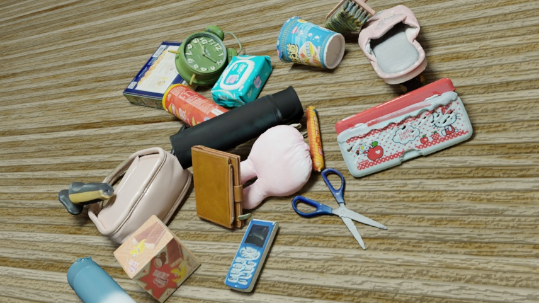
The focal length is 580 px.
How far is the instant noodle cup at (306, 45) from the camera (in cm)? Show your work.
Opposite edges: (277, 36), (345, 47)
Real span parallel to the image plane ≈ 13.7 cm
Span in the image = √((345 − 277)² + (47 − 36)²) = 69 px
Distance = focal length × real span / span in the image = 580 × 13.7 / 69 = 115.2 cm
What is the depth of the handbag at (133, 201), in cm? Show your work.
Opposite edges: (100, 233), (177, 158)
Real span parallel to the image plane ≈ 21.1 cm
Span in the image = √((177 − 100)² + (233 − 158)²) = 107 px
Distance = focal length × real span / span in the image = 580 × 21.1 / 107 = 114.4 cm
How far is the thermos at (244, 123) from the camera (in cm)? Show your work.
Opposite edges: (171, 153), (299, 100)
Real span parallel to the image plane ≈ 25.5 cm
Span in the image = √((299 − 171)² + (153 − 100)²) = 139 px
Distance = focal length × real span / span in the image = 580 × 25.5 / 139 = 106.4 cm
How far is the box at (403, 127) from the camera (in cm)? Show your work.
Opposite edges: (341, 154), (464, 106)
Real span parallel to the image plane ≈ 21.5 cm
Span in the image = √((464 − 341)² + (154 − 106)²) = 132 px
Distance = focal length × real span / span in the image = 580 × 21.5 / 132 = 94.5 cm
